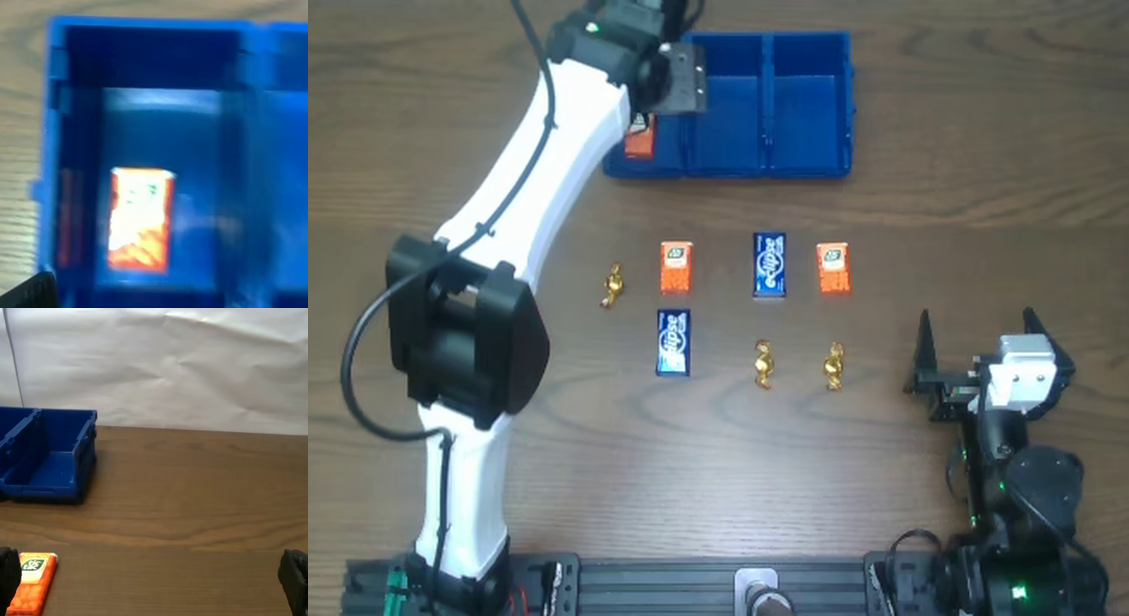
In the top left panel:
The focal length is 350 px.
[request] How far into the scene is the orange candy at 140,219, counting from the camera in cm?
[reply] Roughly 22.3 cm from the viewpoint.
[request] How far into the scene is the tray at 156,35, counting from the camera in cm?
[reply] Roughly 17.9 cm from the viewpoint.
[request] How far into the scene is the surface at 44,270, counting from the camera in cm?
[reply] Roughly 15.0 cm from the viewpoint.
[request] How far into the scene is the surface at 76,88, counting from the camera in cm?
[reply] Roughly 19.7 cm from the viewpoint.
